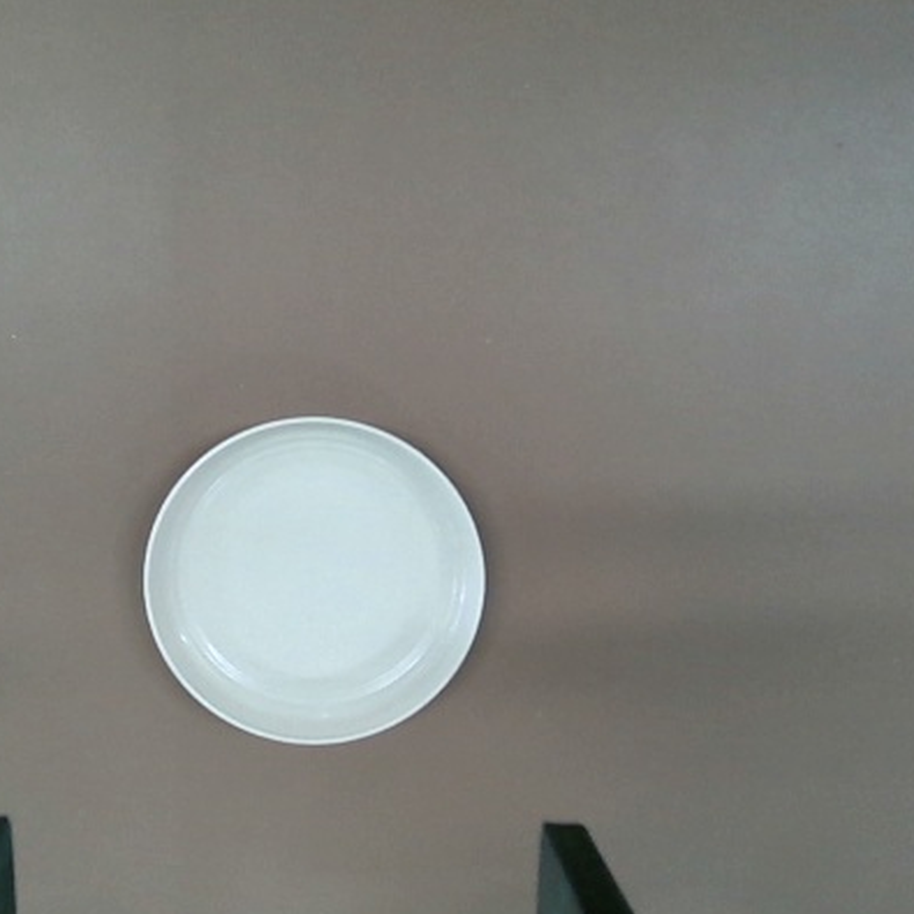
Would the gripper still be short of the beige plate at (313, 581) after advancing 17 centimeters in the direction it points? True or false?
True
